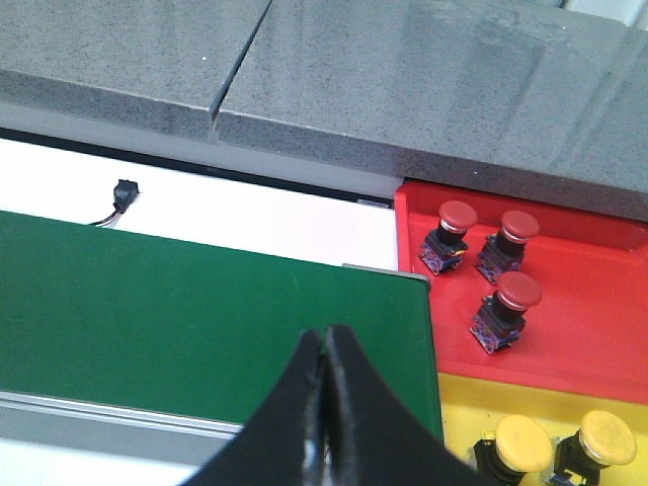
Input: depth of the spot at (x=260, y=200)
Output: About 57.8 cm from the camera.
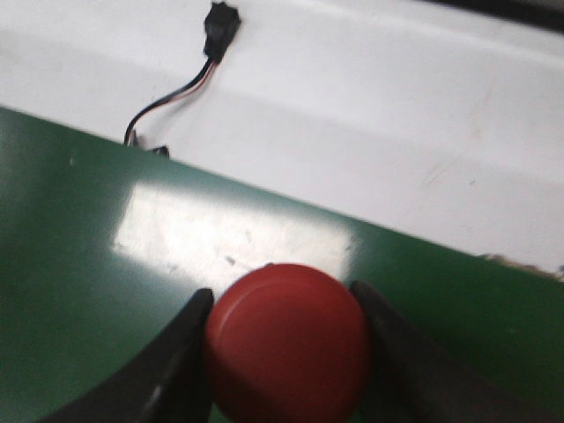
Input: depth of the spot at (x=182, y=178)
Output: About 22.3 cm from the camera.
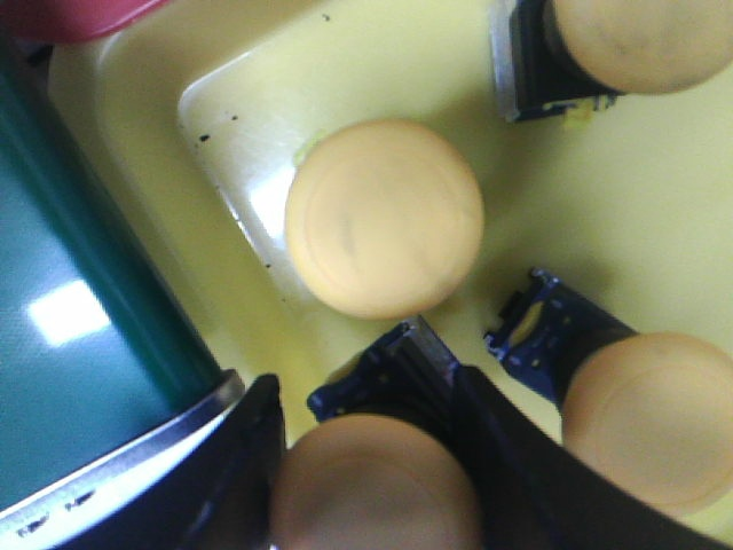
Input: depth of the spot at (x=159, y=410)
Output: About 11.9 cm from the camera.
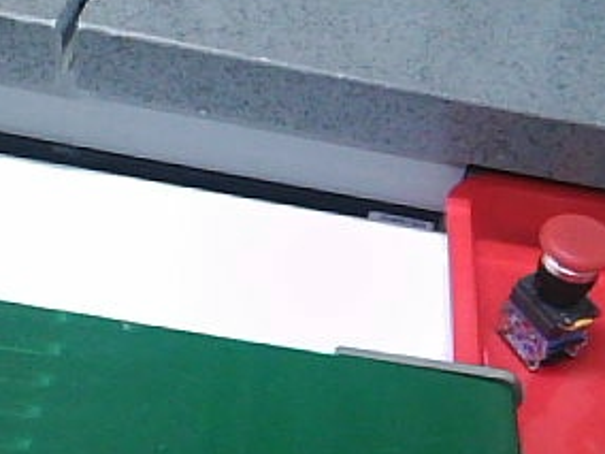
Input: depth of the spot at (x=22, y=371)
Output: About 39.1 cm from the camera.
